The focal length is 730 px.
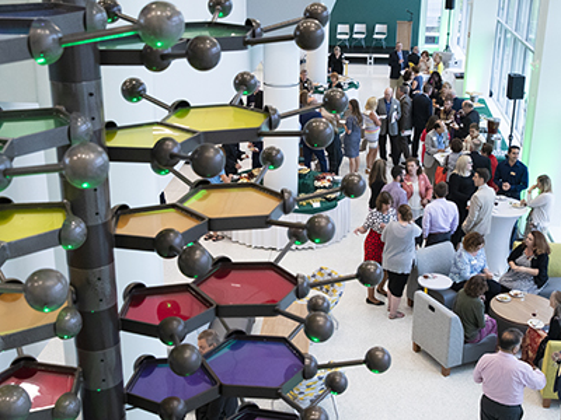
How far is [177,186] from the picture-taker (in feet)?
40.7

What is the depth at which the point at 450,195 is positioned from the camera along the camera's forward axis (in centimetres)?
913

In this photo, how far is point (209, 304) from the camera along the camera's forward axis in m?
1.82

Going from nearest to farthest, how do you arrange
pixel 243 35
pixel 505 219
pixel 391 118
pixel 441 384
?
pixel 243 35 → pixel 441 384 → pixel 505 219 → pixel 391 118

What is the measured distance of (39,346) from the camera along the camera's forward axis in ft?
23.6

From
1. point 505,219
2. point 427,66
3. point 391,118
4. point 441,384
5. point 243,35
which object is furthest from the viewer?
point 427,66

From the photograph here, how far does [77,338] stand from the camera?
67.8 inches

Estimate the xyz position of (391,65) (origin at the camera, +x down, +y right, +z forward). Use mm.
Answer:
(-3763, 2890, 19066)

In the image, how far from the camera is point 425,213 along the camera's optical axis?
8348 mm

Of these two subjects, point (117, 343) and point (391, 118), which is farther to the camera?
point (391, 118)

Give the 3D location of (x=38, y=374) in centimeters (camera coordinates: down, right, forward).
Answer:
(40, -59, 178)

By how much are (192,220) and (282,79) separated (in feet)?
25.6

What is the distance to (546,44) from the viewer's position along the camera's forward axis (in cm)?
983

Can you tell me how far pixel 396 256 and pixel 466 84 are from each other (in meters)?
12.6

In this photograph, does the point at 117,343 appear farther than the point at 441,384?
No

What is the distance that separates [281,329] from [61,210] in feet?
16.6

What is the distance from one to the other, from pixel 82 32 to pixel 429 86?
44.3ft

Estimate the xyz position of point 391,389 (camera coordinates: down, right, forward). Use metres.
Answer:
(1.65, 1.02, 6.74)

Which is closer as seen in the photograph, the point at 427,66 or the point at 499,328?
the point at 499,328

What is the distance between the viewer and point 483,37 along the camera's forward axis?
62.2ft

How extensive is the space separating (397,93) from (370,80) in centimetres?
982

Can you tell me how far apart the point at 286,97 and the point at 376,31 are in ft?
58.1

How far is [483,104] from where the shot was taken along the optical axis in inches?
611
